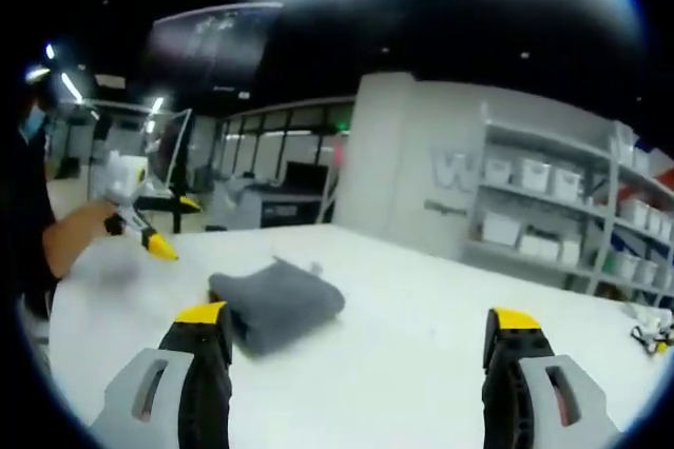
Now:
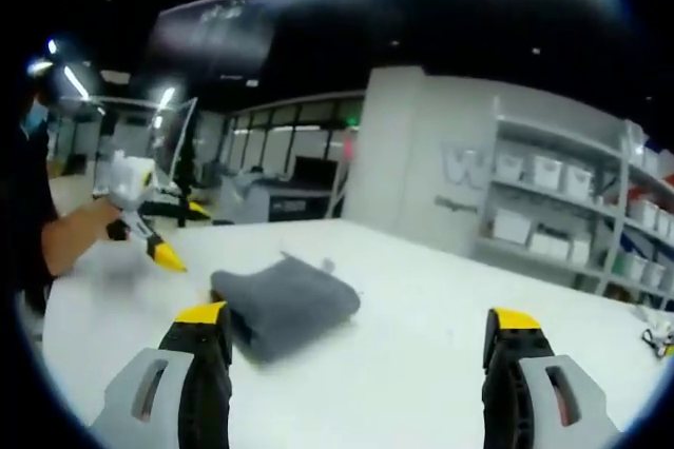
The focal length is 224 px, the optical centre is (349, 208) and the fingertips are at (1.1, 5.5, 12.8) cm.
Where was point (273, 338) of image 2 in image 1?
[266, 332]
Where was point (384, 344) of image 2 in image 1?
[369, 341]
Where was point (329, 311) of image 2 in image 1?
[317, 310]
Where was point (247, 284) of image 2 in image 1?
[242, 285]
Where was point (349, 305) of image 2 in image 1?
[335, 304]
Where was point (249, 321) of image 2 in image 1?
[245, 318]
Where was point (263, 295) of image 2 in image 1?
[257, 296]
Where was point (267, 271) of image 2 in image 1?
[261, 273]
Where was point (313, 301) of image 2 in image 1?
[305, 304]
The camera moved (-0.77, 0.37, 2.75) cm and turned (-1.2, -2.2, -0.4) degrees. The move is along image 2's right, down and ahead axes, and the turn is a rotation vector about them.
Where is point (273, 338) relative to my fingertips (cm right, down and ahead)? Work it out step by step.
Same point in image 1: (266, 332)
Lens distortion: too large to triangulate
Depth ≈ 20.9 cm
Right of the camera ≈ -8.5 cm
Down from the camera ≈ 14.5 cm
Offset = (right, down, depth) − fingertips = (-8.5, 14.5, 20.9) − (1.1, 5.5, 12.8) = (-9.6, 9.0, 8.1) cm
Between the fingers? no
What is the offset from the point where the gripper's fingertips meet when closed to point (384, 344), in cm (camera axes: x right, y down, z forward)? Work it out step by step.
Same point in image 1: (369, 341)
Lens distortion: too large to triangulate
Depth ≈ 29.2 cm
Right of the camera ≈ 5.2 cm
Down from the camera ≈ 20.6 cm
Offset = (right, down, depth) − fingertips = (5.2, 20.6, 29.2) − (1.1, 5.5, 12.8) = (4.1, 15.1, 16.4) cm
Between the fingers? no
